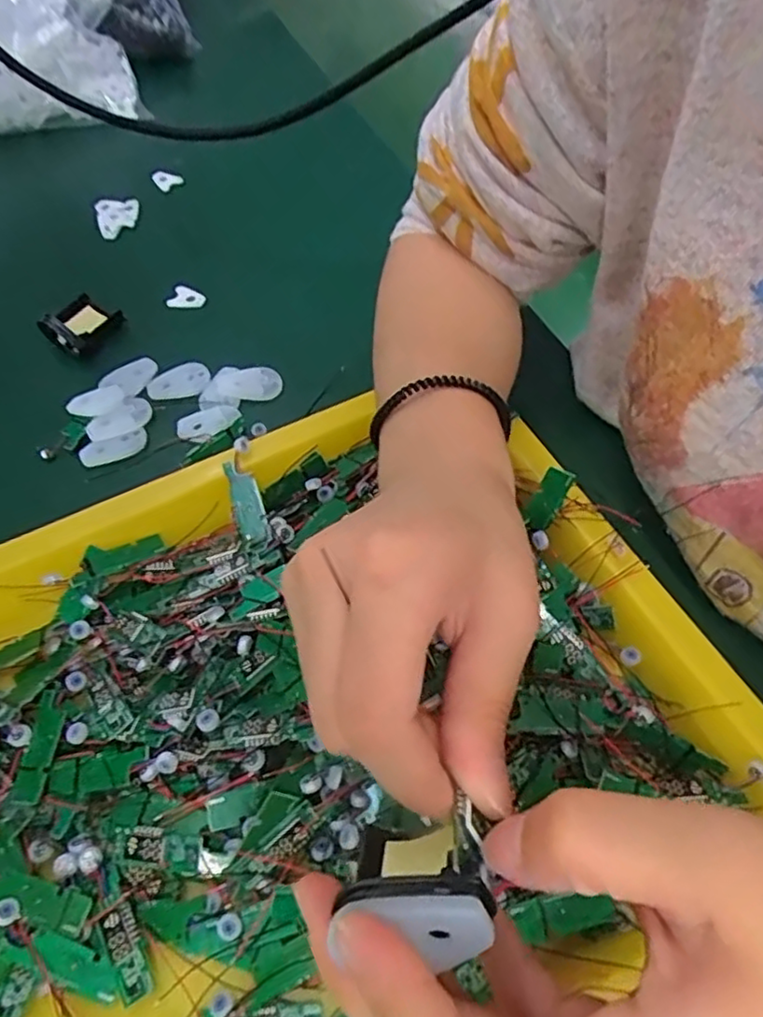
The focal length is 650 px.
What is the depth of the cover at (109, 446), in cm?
35.3
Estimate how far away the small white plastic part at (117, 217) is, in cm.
46.7
